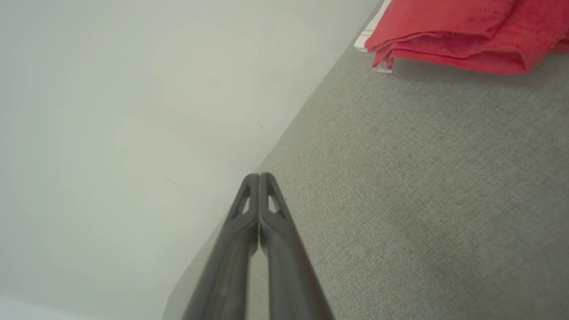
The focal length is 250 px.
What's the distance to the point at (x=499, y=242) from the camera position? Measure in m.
About 0.142 m.
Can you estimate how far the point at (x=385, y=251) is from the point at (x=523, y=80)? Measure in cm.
Just about 14.8 cm.
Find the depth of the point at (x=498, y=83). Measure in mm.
It's about 187 mm away.
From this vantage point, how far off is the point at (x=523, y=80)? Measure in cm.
17.4 cm or so.
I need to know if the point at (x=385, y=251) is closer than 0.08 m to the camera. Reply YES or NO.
NO
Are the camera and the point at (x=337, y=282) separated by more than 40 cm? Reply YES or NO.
NO
